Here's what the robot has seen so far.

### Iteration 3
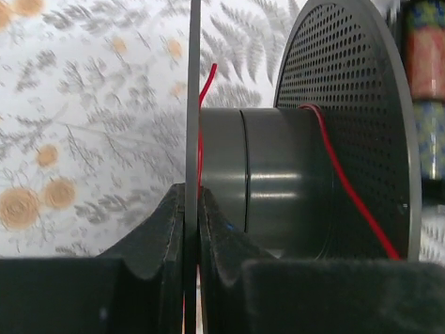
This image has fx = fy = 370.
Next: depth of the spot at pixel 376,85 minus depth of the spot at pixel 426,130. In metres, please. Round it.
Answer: -0.21

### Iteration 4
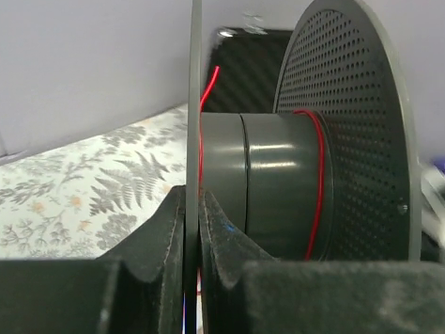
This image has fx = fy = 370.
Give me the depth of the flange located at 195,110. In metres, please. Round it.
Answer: 0.11
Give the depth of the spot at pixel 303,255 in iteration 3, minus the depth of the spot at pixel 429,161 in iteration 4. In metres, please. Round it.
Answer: -0.68
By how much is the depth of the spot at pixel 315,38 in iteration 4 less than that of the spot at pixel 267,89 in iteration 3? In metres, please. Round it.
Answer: 0.20
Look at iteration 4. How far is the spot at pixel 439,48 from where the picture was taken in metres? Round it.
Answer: 0.75
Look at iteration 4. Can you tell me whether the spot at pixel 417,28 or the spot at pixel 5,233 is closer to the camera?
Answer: spot at pixel 5,233
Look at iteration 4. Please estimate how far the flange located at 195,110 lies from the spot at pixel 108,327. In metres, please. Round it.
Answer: 0.08
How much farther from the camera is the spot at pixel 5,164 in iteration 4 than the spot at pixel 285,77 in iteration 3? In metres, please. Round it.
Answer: 0.35
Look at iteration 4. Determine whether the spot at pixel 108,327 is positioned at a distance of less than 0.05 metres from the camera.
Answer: Yes
